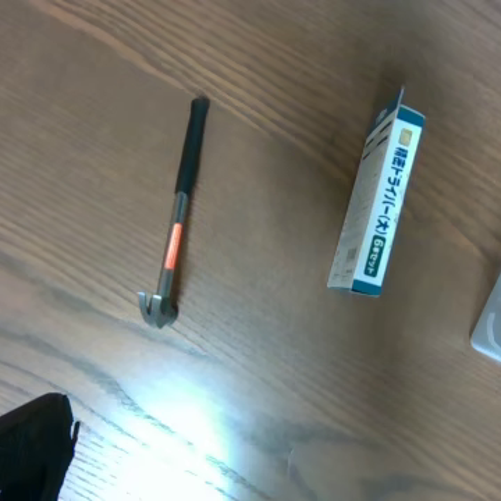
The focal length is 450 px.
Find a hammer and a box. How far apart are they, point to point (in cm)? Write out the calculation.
Hammer: at (157, 305), depth: about 30.9 cm
Box: at (395, 131), depth: about 31.3 cm
Gap in the image plane: about 20.3 cm
Depth gap = 31.3 - 30.9 = 0.4 cm
Straight-line distance = sqrt(gap in the image plane^2 + depth gap^2) = sqrt(20.3^2 + 0.4^2) = 20.3 cm
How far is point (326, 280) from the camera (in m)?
0.378
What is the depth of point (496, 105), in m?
0.407
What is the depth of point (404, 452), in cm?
37.3
